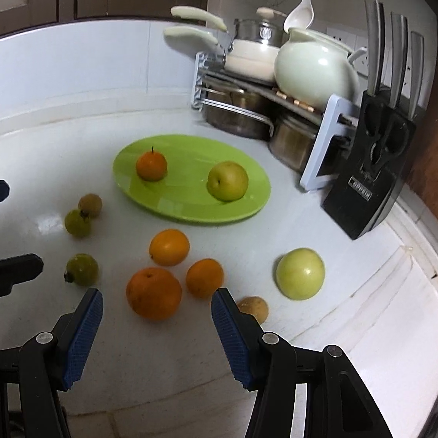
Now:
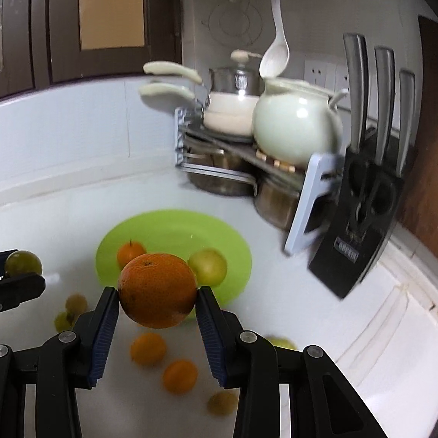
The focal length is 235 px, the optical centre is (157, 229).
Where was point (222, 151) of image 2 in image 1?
[242, 90]
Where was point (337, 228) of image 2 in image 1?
[351, 169]
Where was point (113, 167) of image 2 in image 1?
[129, 100]
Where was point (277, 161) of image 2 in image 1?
[297, 101]
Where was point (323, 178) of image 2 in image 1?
[339, 120]
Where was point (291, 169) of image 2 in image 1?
[310, 109]
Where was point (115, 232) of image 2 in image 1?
[132, 148]
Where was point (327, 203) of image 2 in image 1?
[340, 151]
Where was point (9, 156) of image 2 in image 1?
[25, 83]
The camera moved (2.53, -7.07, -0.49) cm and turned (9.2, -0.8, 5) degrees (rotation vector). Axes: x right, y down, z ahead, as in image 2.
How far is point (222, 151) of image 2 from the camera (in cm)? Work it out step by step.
In image 1: (242, 90)
Lens distortion: too large to triangulate
Depth ≈ 42.5 cm
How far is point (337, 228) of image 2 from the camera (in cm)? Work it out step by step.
In image 1: (351, 169)
Lens distortion: too large to triangulate
Depth ≈ 25.2 cm
